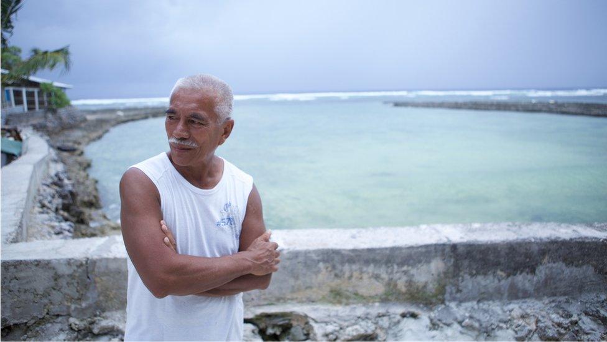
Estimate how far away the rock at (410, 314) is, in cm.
263.9
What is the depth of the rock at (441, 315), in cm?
261.7
